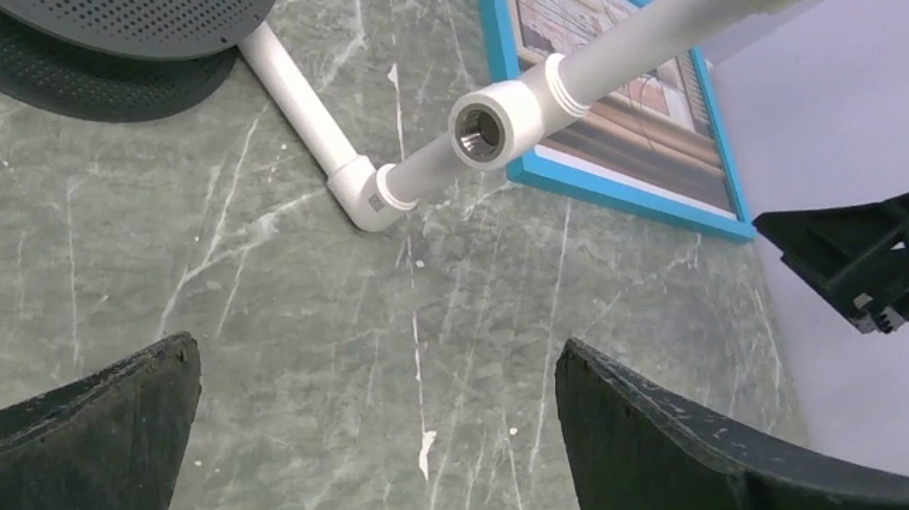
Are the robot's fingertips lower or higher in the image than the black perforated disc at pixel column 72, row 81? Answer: Lower
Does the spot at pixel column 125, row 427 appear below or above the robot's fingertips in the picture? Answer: Below
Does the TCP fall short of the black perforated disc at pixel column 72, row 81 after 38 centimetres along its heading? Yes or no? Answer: No
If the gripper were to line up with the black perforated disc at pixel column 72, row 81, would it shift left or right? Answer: Left
